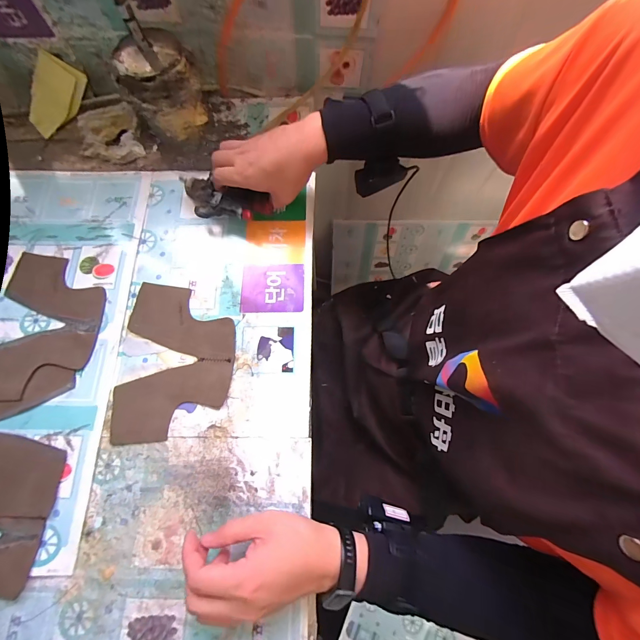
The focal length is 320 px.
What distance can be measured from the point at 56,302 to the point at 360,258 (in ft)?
2.54

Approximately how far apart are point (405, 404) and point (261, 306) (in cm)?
24.8

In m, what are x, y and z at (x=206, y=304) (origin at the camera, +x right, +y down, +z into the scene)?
(-0.154, -0.022, 0.437)

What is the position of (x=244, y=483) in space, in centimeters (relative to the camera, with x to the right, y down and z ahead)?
(-8.8, 19.1, 37.4)

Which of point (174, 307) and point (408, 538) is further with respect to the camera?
point (174, 307)

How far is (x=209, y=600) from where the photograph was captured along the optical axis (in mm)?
274

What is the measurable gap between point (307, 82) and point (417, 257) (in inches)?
24.24

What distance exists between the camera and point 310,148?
0.38m

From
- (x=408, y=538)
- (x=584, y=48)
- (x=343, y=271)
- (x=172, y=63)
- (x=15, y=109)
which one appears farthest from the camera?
(x=343, y=271)

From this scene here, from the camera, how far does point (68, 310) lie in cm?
43.7

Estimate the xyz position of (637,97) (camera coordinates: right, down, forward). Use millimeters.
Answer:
(174, -122, 176)

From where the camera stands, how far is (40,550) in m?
0.36

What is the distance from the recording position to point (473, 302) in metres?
0.31

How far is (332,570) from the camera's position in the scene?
30.4cm

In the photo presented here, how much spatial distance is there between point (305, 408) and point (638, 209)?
338 mm

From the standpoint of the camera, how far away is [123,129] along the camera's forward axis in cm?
51.3

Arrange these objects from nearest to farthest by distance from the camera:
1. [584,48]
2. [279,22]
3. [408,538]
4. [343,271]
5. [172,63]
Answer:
[584,48], [408,538], [172,63], [279,22], [343,271]

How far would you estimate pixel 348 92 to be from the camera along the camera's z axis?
53.8 centimetres

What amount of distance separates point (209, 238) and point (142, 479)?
329 millimetres

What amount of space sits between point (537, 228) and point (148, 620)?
528 mm

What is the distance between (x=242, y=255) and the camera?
1.509ft

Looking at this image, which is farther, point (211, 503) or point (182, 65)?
point (182, 65)

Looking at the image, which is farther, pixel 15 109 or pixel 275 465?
pixel 15 109
